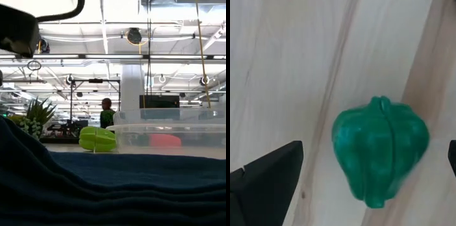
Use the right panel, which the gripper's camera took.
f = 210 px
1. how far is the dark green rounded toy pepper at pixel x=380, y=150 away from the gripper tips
0.2 centimeters
